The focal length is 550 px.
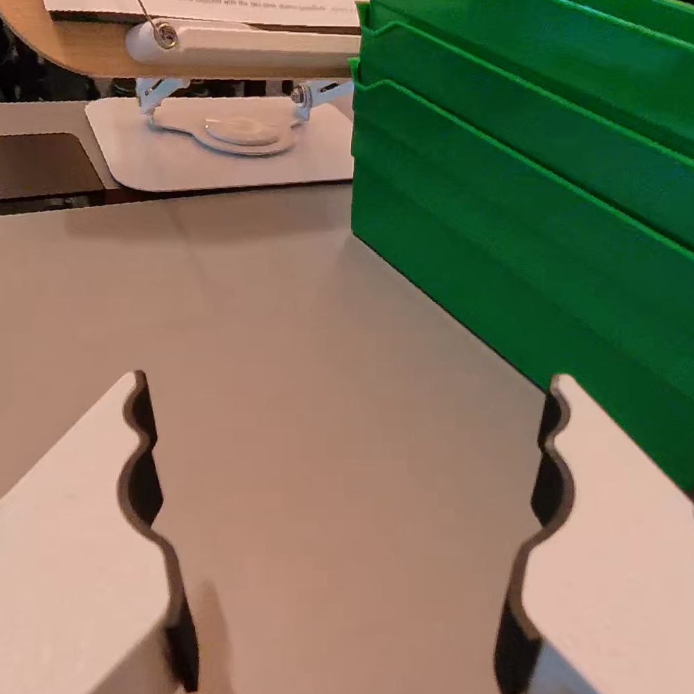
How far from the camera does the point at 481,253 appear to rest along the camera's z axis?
0.299m

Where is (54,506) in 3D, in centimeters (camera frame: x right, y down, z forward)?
(-4.8, 2.6, 8.6)

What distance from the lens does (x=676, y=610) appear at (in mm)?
68

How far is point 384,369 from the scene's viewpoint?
29.4cm

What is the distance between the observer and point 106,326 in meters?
0.287

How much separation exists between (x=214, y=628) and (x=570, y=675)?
14.8 centimetres

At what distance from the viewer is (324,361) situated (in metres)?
0.291

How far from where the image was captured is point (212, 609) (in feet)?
0.594

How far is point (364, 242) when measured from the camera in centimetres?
38.8

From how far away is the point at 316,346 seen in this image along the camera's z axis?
11.78 inches

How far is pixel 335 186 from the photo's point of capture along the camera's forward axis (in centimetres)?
45.2

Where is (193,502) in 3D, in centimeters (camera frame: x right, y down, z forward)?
(-6.2, 6.3, 21.3)

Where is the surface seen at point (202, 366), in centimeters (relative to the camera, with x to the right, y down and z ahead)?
(-7.3, 1.1, 27.5)
